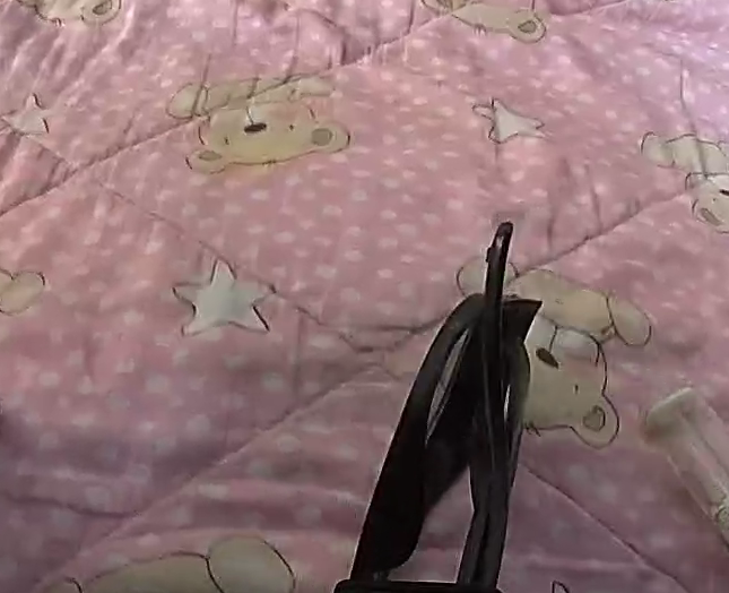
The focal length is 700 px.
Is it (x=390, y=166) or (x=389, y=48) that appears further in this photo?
(x=389, y=48)

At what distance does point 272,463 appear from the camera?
160 mm

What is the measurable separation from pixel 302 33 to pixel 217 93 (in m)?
0.050

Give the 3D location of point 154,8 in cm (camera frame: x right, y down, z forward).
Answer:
(-8.8, -12.8, 27.2)

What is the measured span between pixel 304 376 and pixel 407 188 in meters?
0.079

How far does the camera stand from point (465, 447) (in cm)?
14.8

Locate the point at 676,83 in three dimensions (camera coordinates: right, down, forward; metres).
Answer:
(0.138, -0.106, 0.289)

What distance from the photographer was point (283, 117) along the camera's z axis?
0.244 meters

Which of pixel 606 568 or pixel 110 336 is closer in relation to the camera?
pixel 606 568

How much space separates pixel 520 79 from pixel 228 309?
0.159 meters

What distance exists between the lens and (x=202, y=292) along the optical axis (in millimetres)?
190

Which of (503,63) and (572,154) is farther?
(503,63)

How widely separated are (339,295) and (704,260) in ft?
0.417

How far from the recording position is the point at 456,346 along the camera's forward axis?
0.158 metres

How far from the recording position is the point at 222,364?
17.6 centimetres

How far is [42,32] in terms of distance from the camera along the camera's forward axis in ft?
0.865

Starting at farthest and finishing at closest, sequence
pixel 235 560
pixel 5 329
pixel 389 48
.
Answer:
pixel 389 48, pixel 5 329, pixel 235 560

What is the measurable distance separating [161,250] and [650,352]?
0.146 meters

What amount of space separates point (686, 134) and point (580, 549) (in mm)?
195

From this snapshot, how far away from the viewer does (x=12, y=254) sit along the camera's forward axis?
197mm

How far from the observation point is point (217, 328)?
18.3cm

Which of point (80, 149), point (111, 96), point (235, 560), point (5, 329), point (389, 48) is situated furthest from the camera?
point (389, 48)

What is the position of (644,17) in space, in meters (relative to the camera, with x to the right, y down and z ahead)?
(0.136, -0.151, 0.318)
